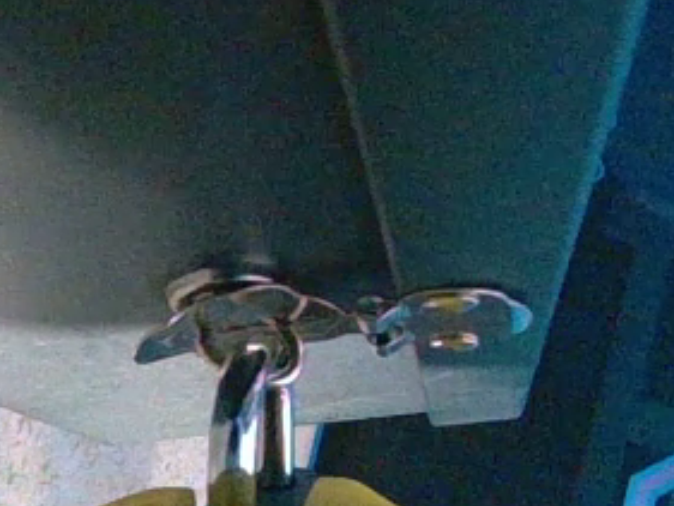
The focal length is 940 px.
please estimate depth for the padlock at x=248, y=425 Approx. 8.7 cm.
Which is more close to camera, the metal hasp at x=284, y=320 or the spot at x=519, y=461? The metal hasp at x=284, y=320.
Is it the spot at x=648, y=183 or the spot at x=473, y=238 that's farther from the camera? The spot at x=648, y=183.
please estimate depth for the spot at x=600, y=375 Approx. 66.5 cm.
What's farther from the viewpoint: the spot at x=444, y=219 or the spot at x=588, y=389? The spot at x=588, y=389.
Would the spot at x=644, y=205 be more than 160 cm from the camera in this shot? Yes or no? No.
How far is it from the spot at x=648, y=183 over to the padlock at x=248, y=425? Approx. 62.4 cm.
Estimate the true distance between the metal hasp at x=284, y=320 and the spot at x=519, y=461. Approx. 60.7 cm.
